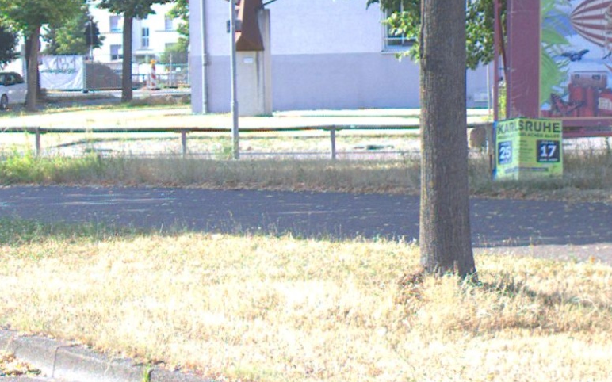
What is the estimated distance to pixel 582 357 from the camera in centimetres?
1361

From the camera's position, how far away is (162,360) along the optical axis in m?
13.2

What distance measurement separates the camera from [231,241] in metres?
22.3

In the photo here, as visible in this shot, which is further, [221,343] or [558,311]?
[558,311]

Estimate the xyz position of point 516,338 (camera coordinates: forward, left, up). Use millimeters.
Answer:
(14311, -1099, -767)

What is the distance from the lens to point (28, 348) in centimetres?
1442

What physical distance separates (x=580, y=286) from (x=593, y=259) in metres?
2.25

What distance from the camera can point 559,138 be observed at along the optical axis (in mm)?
27009

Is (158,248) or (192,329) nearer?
(192,329)

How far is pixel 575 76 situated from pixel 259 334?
13153 millimetres

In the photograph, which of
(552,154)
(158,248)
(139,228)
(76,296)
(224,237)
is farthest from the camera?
(552,154)

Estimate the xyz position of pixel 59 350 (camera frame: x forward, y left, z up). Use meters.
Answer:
(14.26, 1.30, -0.83)

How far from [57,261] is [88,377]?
26.2 feet

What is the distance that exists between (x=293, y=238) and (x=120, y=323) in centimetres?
817

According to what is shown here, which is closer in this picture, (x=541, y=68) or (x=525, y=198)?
(x=525, y=198)

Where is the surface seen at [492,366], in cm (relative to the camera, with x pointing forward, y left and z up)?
(1311, -90, -83)

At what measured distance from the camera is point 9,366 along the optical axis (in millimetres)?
14582

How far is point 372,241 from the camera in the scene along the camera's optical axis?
73.5ft

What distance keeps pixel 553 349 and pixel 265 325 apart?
170cm

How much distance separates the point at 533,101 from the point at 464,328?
13.2 metres

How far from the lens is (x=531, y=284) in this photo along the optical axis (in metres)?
17.8

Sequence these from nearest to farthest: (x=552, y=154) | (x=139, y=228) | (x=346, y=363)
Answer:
(x=346, y=363) → (x=139, y=228) → (x=552, y=154)

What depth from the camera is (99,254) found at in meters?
22.1
